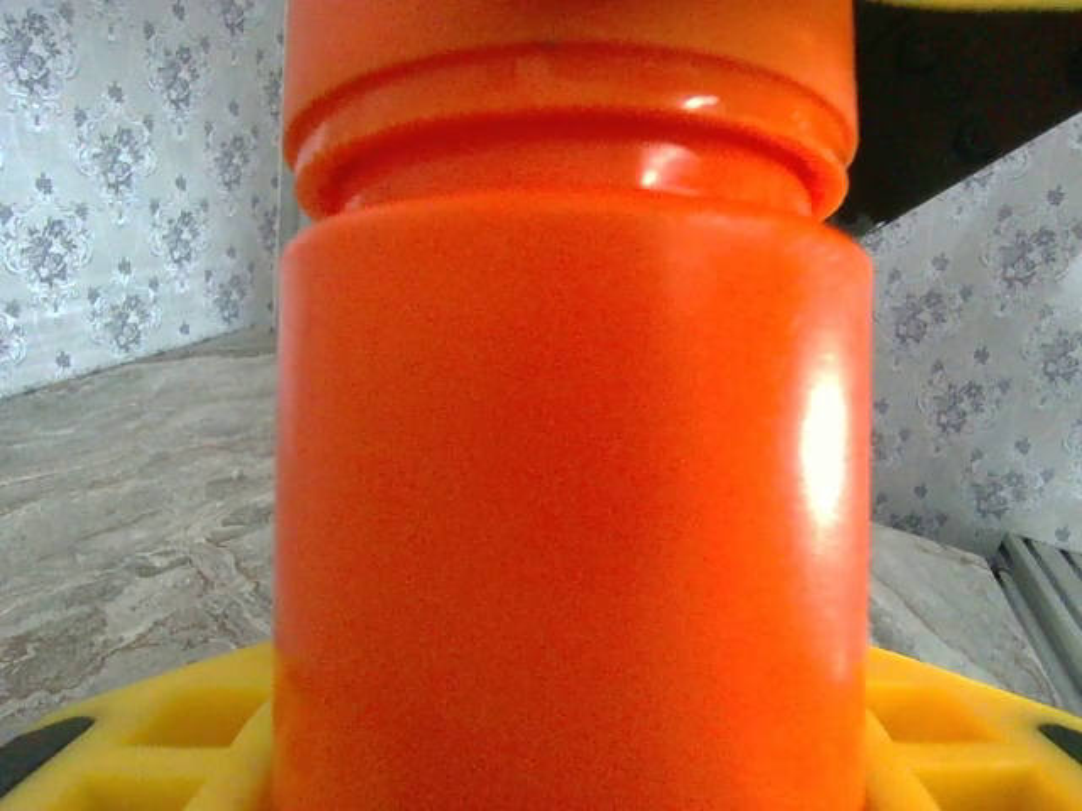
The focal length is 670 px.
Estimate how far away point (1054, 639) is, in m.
0.454
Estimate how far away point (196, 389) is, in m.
0.534
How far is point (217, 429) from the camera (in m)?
0.483
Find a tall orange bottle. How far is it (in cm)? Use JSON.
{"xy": [572, 413], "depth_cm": 4.3}
